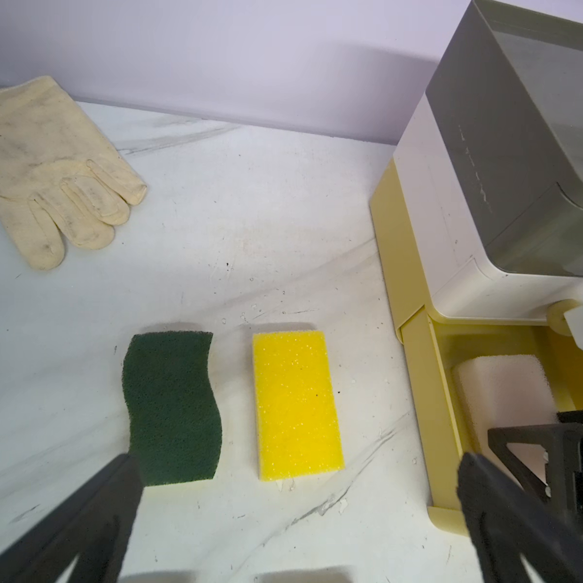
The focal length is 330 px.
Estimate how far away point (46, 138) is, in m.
0.372
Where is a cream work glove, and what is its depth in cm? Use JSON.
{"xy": [41, 162], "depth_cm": 35.3}
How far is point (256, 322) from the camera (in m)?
0.332
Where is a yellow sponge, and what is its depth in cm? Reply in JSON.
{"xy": [297, 404], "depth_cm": 28.3}
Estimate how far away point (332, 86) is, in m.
0.464
